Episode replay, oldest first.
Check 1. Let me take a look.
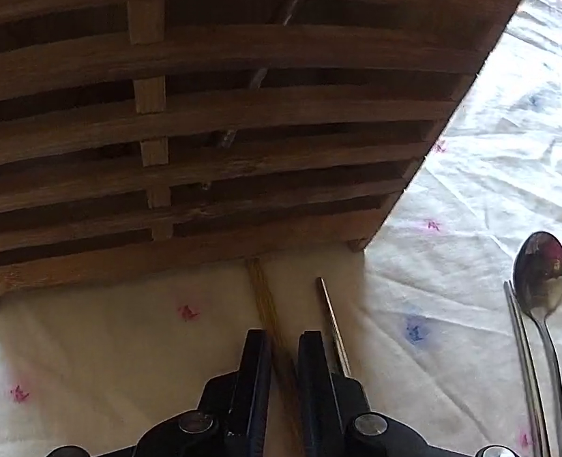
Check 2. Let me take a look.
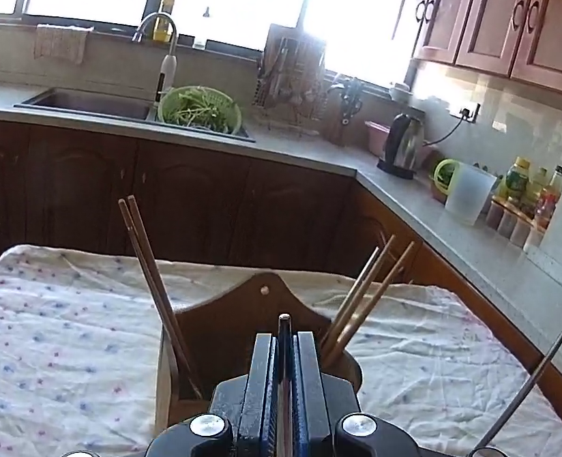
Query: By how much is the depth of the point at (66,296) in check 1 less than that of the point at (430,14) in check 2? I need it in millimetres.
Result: 1363 millimeters
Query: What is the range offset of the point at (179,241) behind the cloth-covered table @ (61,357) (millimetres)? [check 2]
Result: 971 millimeters
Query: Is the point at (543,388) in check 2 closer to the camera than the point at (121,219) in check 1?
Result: No
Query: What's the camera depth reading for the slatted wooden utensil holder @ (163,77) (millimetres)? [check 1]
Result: 67 millimeters
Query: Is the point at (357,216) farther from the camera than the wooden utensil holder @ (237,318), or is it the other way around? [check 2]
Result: The point at (357,216)
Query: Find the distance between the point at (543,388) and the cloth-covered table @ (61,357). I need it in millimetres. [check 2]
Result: 740 millimeters
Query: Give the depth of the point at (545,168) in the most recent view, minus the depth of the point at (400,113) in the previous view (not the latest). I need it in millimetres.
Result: 1114 millimeters
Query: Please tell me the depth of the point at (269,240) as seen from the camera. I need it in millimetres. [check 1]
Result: 128 millimeters
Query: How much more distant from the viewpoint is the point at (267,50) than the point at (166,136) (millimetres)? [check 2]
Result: 366 millimeters
